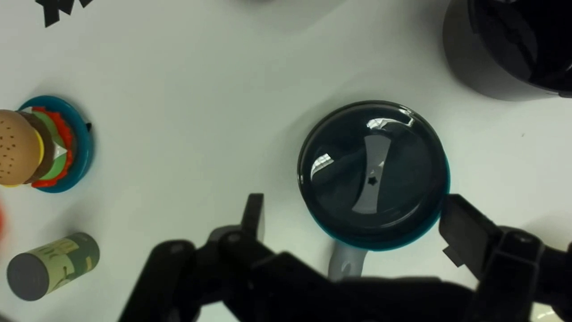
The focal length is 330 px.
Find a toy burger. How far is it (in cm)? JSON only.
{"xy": [46, 146], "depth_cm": 29.5}
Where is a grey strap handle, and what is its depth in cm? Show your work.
Pixel: (348, 256)
Endpoints: (330, 259), (362, 268)
Apparent span = sqrt((362 - 330)**2 + (268 - 259)**2) = 33 px
Actual span ~ 2.7 cm
Distance = focal length * actual span / apparent span = 330 * 2.7 / 33 = 27.0 cm
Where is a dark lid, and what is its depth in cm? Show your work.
Pixel: (374, 172)
Endpoints: (341, 108), (408, 242)
Apparent span = sqrt((408 - 341)**2 + (242 - 108)**2) = 150 px
Actual span ~ 11.6 cm
Distance = focal length * actual span / apparent span = 330 * 11.6 / 150 = 25.5 cm
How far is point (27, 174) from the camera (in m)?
0.28
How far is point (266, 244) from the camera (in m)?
0.31
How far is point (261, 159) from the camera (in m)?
0.30
